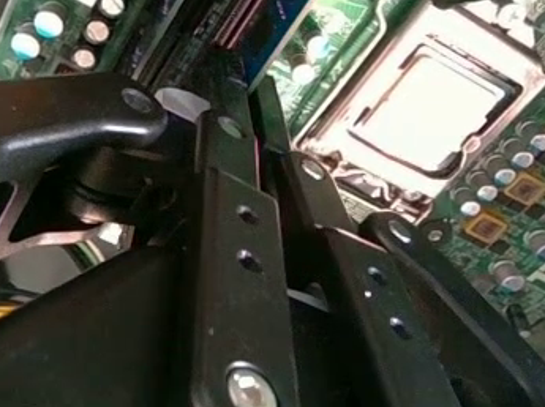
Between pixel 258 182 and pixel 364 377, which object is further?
pixel 258 182

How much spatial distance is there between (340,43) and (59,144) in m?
0.102

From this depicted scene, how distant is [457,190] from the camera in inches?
8.24

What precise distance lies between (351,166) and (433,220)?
0.039m

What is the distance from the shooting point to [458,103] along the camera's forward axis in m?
0.186

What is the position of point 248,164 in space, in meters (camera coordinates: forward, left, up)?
(0.123, 0.005, 0.008)

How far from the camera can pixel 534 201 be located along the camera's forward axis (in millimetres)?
207

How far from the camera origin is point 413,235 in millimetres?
131

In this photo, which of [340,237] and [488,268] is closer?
[340,237]

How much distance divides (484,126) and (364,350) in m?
0.124

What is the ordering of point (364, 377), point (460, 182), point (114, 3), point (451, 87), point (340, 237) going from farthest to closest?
point (460, 182) > point (451, 87) > point (114, 3) > point (340, 237) > point (364, 377)

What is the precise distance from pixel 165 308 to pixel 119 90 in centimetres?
4.7

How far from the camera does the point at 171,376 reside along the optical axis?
0.073 meters

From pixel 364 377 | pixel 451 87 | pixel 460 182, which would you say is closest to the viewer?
pixel 364 377

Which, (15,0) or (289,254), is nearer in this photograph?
(289,254)

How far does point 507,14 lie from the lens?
0.564ft

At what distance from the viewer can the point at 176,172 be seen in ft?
0.368

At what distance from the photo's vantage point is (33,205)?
105 mm

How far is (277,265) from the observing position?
9.3 cm

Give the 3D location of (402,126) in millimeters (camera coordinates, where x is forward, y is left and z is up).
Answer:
(189, -37, 23)

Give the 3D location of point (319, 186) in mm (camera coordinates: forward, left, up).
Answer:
(130, -9, 4)

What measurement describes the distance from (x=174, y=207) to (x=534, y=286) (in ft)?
0.583

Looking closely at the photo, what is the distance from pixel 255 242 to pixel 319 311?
15mm
